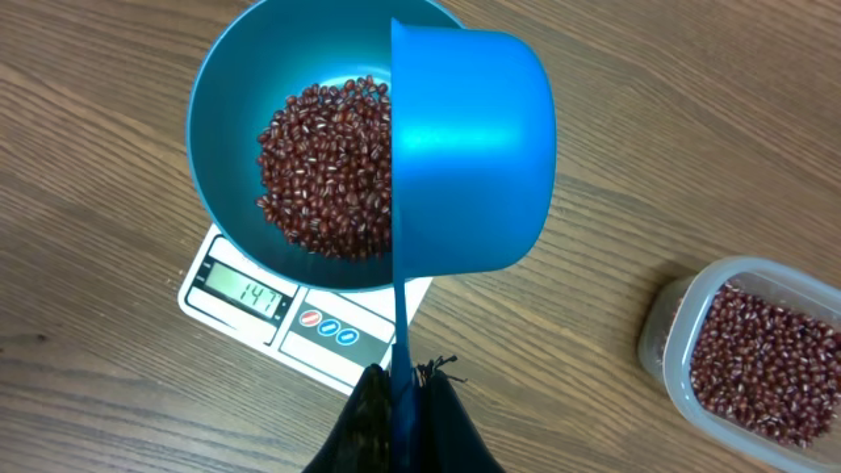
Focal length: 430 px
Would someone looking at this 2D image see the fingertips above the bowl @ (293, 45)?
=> No.
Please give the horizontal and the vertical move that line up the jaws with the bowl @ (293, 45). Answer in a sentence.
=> The gripper is lined up with the bowl @ (293, 45) once it moves 76mm left and 69mm up.
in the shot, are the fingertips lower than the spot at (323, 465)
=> No.
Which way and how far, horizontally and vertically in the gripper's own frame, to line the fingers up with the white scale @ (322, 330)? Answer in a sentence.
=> To center the white scale @ (322, 330) on the tool axis, the gripper moves 67mm left and 114mm down.
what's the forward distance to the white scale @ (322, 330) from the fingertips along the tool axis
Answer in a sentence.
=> The along-axis distance from the fingertips to the white scale works out to 171mm.
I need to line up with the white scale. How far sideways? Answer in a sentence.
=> I need to move sideways to line up with the white scale, and the move is 67mm left.
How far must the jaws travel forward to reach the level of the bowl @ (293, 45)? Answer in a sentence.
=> Only counting the approach direction, the bowl @ (293, 45) is forward of the fingertip plane by 208mm.
